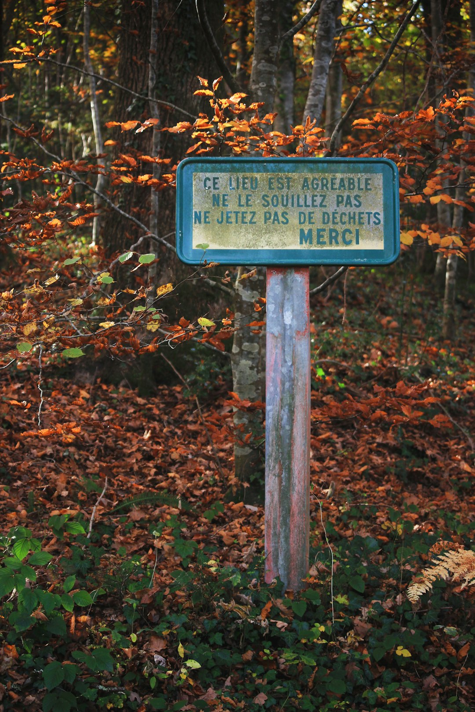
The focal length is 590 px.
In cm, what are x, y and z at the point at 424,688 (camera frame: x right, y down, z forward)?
(95, 168, 296)

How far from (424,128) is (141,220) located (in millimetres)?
3684

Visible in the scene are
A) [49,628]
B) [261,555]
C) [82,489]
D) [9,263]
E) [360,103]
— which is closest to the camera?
[49,628]

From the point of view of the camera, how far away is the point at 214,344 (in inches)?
158

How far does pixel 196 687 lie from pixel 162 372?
443 centimetres

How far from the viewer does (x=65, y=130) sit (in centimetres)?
1608

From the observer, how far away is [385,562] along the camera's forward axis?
3.87 metres

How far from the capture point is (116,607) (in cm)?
330

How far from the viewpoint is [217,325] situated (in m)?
7.00

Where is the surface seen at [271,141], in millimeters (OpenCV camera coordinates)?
(232, -1464, 3988)

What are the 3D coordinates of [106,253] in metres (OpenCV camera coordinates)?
(-1.50, -1.18, 6.73)

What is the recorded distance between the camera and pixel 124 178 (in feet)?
13.5

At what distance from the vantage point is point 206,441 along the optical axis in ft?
19.6

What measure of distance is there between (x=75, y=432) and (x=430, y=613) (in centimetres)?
228

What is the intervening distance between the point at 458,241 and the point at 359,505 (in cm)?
226

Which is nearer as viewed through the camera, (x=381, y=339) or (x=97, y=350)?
(x=97, y=350)

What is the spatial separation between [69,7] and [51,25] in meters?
3.02

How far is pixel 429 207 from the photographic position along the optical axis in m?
15.7

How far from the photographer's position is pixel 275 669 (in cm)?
300

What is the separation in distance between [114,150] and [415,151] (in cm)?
408

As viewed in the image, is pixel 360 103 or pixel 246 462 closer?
pixel 246 462

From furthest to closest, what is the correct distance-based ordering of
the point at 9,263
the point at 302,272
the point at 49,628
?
the point at 9,263
the point at 302,272
the point at 49,628

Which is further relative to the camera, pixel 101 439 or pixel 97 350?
pixel 101 439
